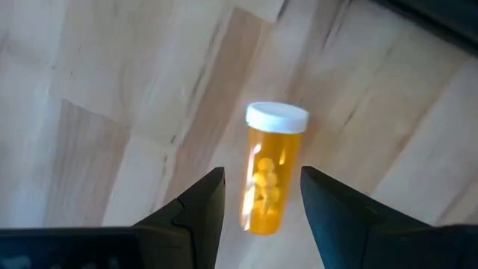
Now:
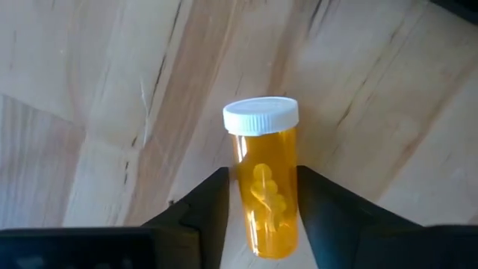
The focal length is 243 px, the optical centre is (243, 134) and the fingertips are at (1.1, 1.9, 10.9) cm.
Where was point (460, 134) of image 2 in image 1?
[442, 133]
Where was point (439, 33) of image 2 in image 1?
[425, 48]
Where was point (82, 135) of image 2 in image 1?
[128, 134]
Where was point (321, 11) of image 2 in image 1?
[334, 30]
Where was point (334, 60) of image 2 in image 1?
[343, 70]
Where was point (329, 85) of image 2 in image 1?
[338, 91]
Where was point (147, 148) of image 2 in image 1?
[184, 144]
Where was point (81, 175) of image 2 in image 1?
[125, 169]
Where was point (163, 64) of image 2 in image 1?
[202, 74]
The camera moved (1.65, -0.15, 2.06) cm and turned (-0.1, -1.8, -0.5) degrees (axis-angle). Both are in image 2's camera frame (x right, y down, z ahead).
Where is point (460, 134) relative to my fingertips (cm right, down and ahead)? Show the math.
Same point in image 1: (442, 133)
Lens distortion: small
Corrected for the turn = (442, 133) rotated by (0.1, 1.8, 0.5) degrees = (455, 134)
Disparity in x = 455 - 460 = -5 px, too small to triangulate
Estimated depth ≈ 10.4 cm
Right of the camera = (x - centre x) · depth / focal length = (460 - 243) · 10.4 / 243 = 9.3 cm
Down from the camera = (y - centre y) · depth / focal length = (134 - 134) · 10.4 / 243 = 0.0 cm
From the fingertips = (right, down, depth) - fingertips = (9.3, 0.0, 10.4) - (1.1, 1.9, 10.9) = (8.2, -1.9, -0.5) cm
Is that point where the fingertips would close? no
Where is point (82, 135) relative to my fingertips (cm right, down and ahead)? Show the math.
Same point in image 1: (128, 134)
Lens distortion: small
Corrected for the turn = (128, 134) rotated by (0.1, 1.8, 0.5) degrees = (137, 133)
Disparity in x = 137 - 82 = 55 px
Pixels from centre = 137 - 243 = -106 px
Depth = (focal length · move right - pixels from centre · move ahead) / disparity = (243 · 1.65 - (-106) · 2.06) / 55 = (400.95 - (-218.36)) / 55 = 619.31 / 55 = 11.3 cm
Right of the camera = (x - centre x) · depth / focal length = (82 - 243) · 11.3 / 243 = -7.5 cm
Down from the camera = (y - centre y) · depth / focal length = (135 - 134) · 11.3 / 243 = 0.0 cm
From the fingertips = (right, down, depth) - fingertips = (-7.5, 0.0, 11.3) - (1.1, 1.9, 10.9) = (-8.6, -1.9, 0.4) cm
Is that point where the fingertips would close? no
